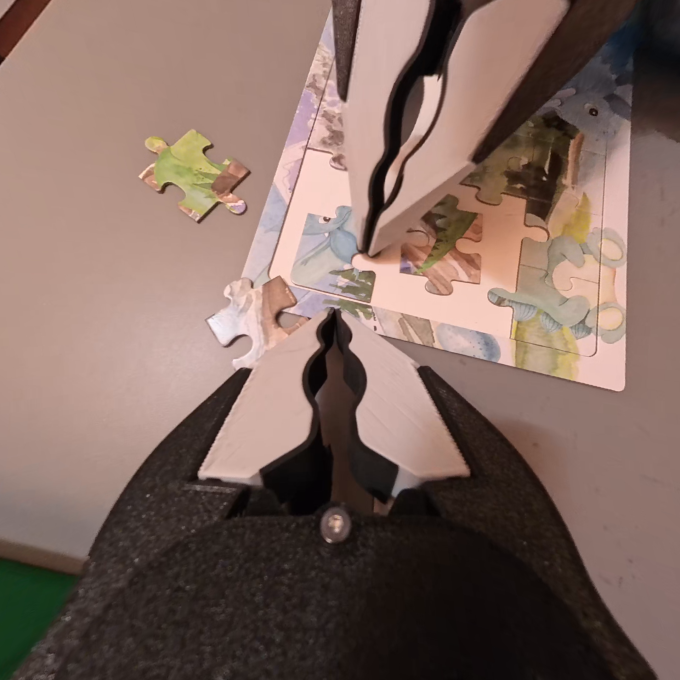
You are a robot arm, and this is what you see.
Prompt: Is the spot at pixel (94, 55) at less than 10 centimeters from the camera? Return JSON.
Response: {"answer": false}

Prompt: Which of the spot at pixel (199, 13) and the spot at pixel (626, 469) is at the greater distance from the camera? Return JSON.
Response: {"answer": "spot at pixel (199, 13)"}

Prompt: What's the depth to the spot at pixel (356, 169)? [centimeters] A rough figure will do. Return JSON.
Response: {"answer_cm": 13}

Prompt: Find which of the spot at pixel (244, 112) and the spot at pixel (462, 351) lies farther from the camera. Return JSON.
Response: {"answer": "spot at pixel (244, 112)"}

